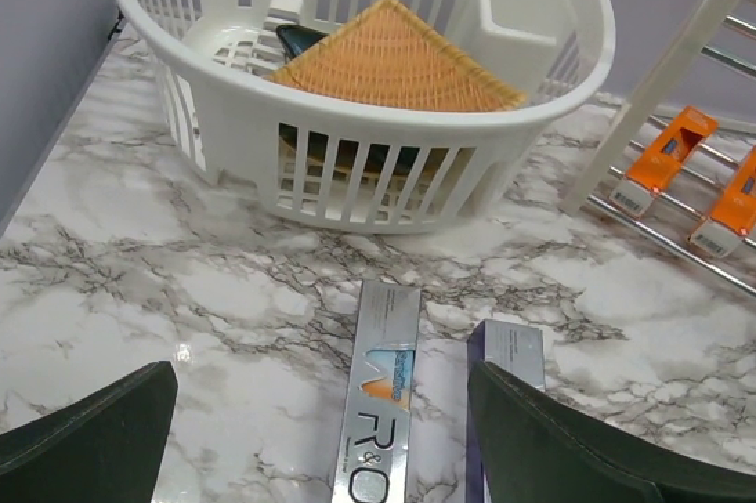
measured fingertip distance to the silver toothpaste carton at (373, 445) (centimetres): 22.4
